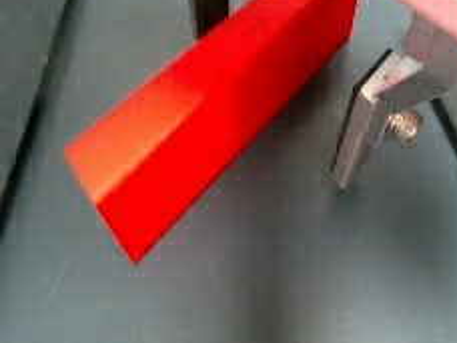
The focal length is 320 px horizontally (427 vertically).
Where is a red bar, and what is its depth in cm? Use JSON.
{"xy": [153, 157], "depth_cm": 10.8}
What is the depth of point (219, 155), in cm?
13.7
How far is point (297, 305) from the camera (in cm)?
11.7
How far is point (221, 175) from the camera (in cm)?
14.5
